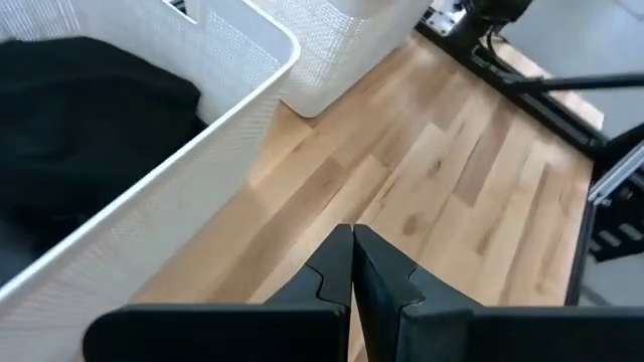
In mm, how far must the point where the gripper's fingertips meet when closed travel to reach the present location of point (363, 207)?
354

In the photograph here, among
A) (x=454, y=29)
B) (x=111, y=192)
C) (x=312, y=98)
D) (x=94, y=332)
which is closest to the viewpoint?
(x=94, y=332)

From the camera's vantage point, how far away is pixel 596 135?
27.03 inches

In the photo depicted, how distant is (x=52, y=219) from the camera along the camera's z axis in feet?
1.007

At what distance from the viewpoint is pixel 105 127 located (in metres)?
0.341

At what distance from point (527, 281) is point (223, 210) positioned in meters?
0.453

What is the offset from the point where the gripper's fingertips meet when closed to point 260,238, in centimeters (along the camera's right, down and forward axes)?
(-8.9, 4.8, 28.9)

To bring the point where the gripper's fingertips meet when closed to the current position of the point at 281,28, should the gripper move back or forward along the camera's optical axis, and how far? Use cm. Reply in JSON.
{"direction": "forward", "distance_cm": 14.7}

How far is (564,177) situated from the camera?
2.048 ft

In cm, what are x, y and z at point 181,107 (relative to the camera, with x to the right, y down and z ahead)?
(-16.8, -9.0, 38.2)

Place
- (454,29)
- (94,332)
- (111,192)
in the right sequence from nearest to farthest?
(94,332) → (111,192) → (454,29)

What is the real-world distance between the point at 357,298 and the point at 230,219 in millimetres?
329

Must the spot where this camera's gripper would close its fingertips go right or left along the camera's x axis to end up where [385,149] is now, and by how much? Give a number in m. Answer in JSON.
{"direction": "right", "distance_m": 0.088}

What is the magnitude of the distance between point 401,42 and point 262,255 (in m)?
0.514

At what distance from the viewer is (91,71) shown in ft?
1.165

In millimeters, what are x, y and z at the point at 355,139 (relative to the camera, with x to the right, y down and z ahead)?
(49, -70, 513)

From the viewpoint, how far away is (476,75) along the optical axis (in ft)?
2.266

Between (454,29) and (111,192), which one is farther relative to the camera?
(454,29)

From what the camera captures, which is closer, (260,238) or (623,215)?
(260,238)

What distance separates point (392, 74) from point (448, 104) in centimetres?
12.0

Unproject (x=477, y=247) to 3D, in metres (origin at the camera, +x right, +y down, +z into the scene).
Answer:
(0.229, 0.096, 0.486)

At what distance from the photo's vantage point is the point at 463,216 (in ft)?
1.660

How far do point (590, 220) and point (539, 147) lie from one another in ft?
0.529

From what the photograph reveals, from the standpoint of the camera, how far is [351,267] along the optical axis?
0.081m

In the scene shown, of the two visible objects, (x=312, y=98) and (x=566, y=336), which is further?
(x=312, y=98)

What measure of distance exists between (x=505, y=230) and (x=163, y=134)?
0.512m

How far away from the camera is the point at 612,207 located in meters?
0.713
